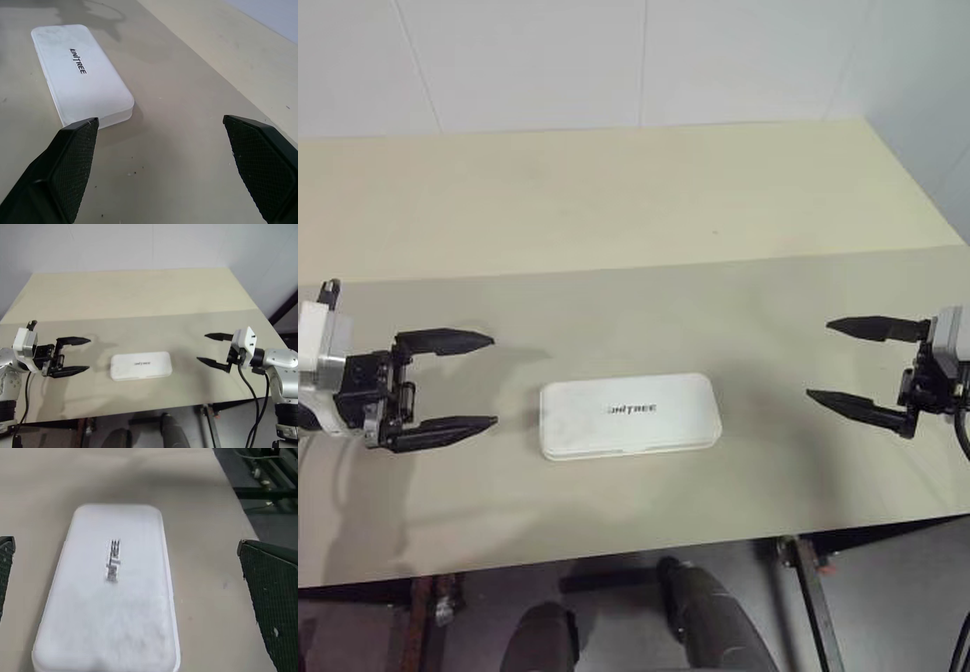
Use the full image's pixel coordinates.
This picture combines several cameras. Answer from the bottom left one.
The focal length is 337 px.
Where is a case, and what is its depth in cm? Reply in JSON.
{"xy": [109, 599], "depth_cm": 22.4}
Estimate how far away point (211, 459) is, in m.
0.478
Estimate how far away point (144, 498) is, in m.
0.390
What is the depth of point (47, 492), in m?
0.411
